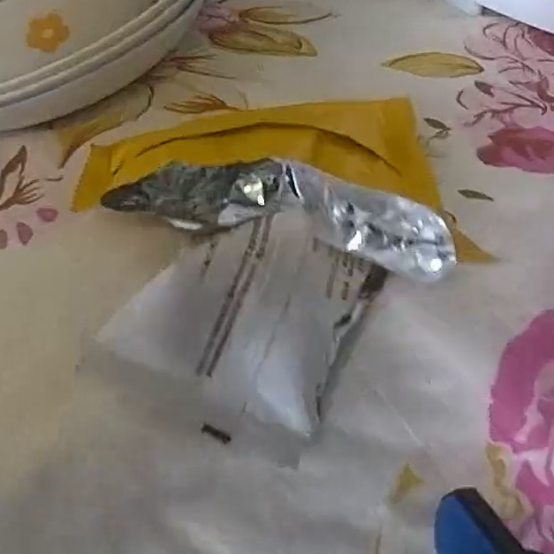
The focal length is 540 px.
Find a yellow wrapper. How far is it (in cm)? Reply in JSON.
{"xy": [359, 141], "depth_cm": 16.6}
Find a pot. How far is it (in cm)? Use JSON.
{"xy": [69, 11], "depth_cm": 17.4}
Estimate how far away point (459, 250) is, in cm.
17.1
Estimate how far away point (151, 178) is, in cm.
16.8
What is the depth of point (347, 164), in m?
0.16
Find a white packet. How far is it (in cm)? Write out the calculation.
Position in the image: (231, 341)
Edge pixels: (183, 422), (306, 216)
Apparent size = sqrt((306 - 183)**2 + (422 - 216)**2) = 240 px
True size ~ 7.1 cm
Depth = focal length * true size / apparent size = 540 * 7.1 / 240 = 16.0 cm
